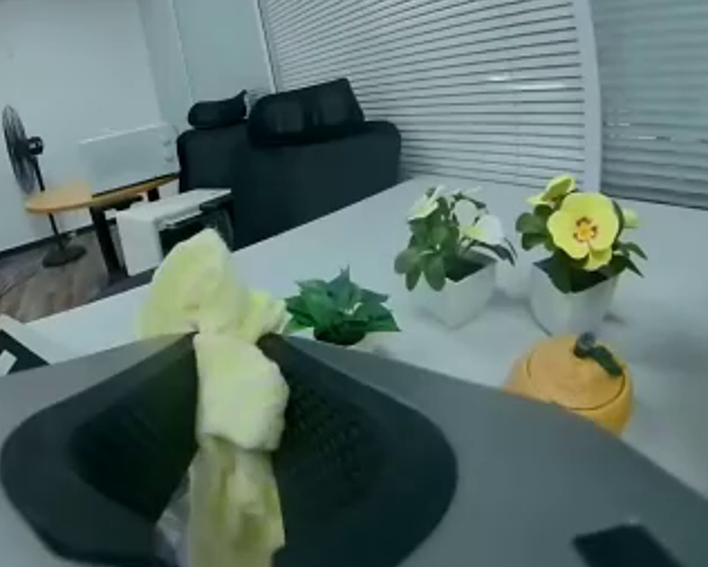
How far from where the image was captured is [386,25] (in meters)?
0.766

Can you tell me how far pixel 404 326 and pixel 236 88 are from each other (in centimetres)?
155.6

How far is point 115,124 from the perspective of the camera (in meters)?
2.422

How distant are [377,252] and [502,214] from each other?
26.1cm

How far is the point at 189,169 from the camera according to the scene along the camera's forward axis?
138.3 centimetres

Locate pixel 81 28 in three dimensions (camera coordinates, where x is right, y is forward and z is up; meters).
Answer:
(-2.440, 1.807, 2.299)

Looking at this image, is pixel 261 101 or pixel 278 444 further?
pixel 261 101

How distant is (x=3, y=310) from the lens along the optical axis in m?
1.541

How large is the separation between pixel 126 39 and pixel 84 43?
444 millimetres

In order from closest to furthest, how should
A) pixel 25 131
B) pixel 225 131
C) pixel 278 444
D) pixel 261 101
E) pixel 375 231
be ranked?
pixel 278 444 → pixel 375 231 → pixel 261 101 → pixel 225 131 → pixel 25 131

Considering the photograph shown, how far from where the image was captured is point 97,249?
7.617 ft

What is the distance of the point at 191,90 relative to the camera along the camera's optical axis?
6.081 feet

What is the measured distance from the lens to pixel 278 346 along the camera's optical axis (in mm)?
106

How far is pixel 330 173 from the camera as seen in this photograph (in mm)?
920

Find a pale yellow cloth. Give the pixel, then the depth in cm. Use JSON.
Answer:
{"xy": [222, 438], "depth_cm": 10.1}

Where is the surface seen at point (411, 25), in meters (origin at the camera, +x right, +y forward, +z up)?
(0.194, 0.727, 0.625)

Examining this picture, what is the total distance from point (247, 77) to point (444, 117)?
40.42 inches

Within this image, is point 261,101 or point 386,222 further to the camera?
point 261,101
